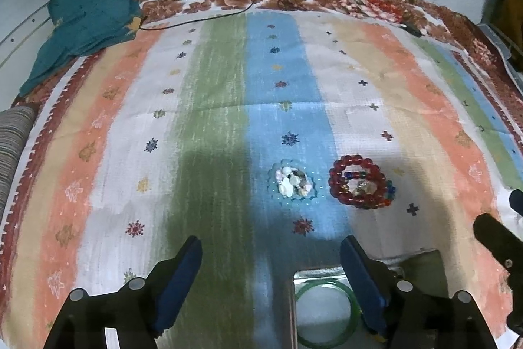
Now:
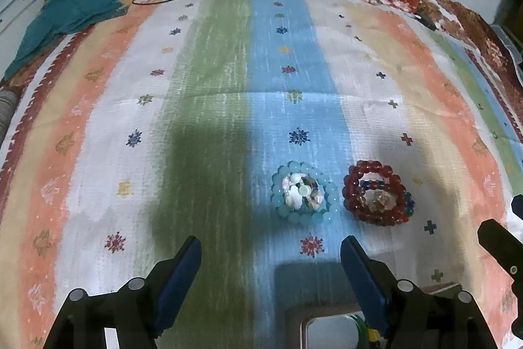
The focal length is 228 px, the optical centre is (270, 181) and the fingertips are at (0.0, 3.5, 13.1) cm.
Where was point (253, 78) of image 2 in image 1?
[249, 92]
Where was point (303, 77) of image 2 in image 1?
[293, 89]
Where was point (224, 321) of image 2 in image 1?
[227, 288]
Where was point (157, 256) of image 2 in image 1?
[171, 238]
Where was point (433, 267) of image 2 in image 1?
[418, 245]
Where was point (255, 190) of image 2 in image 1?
[253, 182]
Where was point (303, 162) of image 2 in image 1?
[293, 159]
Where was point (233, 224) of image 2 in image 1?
[235, 211]
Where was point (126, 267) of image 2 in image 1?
[144, 247]
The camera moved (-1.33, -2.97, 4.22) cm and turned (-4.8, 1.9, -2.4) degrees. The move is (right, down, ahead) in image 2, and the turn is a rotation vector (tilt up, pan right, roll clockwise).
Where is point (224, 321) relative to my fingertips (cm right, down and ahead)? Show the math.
Same point in image 1: (227, 288)
Lens distortion: too large to triangulate
Depth by eye ≈ 15.9 cm
Right of the camera ≈ -3.8 cm
Down from the camera ≈ 11.5 cm
Offset = (right, down, depth) - fingertips = (-3.8, 11.5, 15.9) - (0.0, 3.5, 13.1) = (-3.8, 8.0, 2.8) cm
Between the fingers? no
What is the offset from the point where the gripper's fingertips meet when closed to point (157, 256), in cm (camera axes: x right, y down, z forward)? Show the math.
Same point in image 1: (171, 238)
Lens distortion: too large to triangulate
Depth by eye ≈ 17.5 cm
Right of the camera ≈ -9.9 cm
Down from the camera ≈ 6.6 cm
Offset = (right, down, depth) - fingertips = (-9.9, 6.6, 17.5) - (0.0, 3.5, 13.1) = (-9.9, 3.1, 4.4) cm
Between the fingers? no
